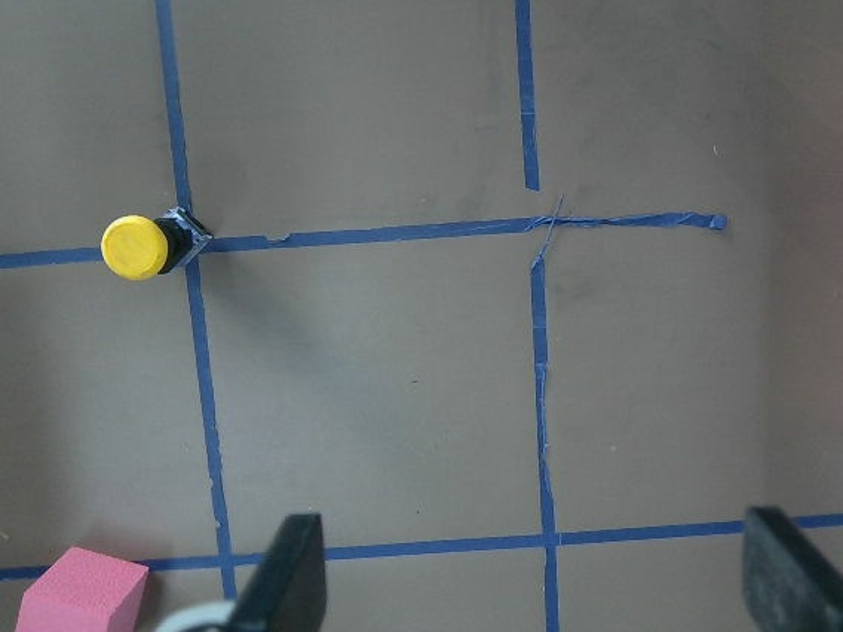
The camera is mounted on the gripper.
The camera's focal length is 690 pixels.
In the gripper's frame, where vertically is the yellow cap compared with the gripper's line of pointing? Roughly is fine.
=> 55 mm up
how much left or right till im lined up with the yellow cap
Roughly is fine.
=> 216 mm left
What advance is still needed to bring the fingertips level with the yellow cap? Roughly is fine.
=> 249 mm
